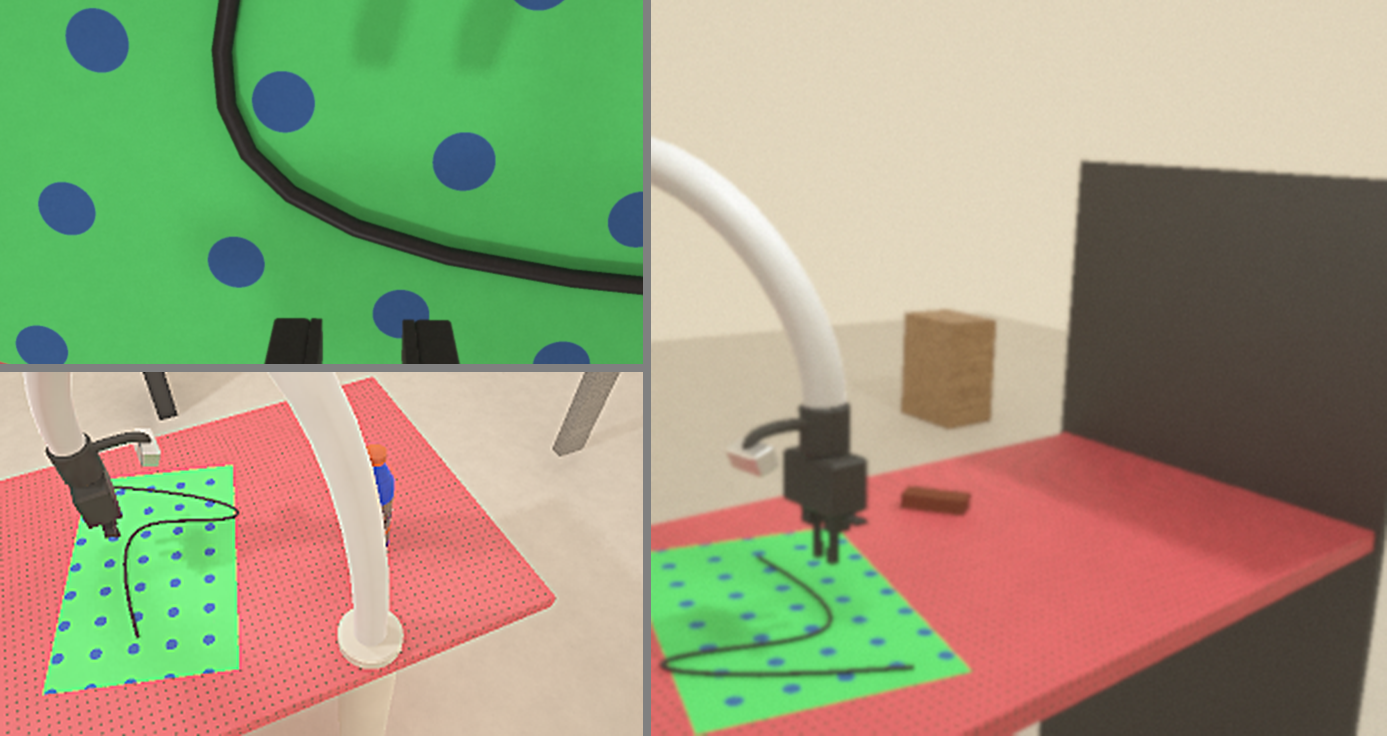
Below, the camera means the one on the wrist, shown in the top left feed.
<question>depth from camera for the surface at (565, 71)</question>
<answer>around 17.1 cm</answer>
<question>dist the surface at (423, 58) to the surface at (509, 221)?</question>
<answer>around 5.4 cm</answer>
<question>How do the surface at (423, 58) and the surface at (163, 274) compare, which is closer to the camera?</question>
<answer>the surface at (423, 58)</answer>
